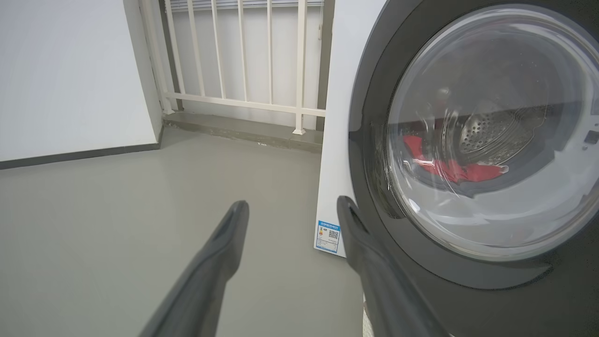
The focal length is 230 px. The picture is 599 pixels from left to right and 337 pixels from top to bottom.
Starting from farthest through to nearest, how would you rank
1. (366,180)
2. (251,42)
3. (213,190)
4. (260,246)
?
(251,42) > (213,190) > (260,246) > (366,180)

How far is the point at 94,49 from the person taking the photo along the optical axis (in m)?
1.079

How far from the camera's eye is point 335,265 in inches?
25.46

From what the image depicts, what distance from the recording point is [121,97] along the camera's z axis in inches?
47.16

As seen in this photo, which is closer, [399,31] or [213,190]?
[399,31]

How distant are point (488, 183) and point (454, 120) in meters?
0.146

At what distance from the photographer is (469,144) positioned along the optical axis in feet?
1.516

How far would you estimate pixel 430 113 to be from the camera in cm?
45.7

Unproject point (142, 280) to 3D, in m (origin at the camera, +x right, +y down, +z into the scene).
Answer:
(-0.394, 0.302, 0.574)

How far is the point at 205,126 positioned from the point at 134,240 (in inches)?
36.82

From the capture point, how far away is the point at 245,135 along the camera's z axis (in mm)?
1410

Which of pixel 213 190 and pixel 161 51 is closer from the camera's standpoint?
pixel 213 190

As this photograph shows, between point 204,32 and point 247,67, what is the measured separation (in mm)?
322

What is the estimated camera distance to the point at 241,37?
1217 mm

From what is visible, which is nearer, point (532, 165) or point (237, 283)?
point (532, 165)

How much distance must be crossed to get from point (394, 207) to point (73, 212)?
1.051m

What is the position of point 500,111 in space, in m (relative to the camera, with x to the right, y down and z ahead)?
(0.383, -0.094, 0.420)

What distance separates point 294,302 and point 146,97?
1315 millimetres

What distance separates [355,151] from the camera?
47.7 centimetres

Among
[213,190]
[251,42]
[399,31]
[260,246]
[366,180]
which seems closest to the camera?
[399,31]

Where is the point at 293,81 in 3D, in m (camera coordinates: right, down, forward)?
(-0.022, -0.438, 1.262)

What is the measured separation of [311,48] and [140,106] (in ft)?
3.186

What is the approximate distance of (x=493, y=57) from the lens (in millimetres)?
383
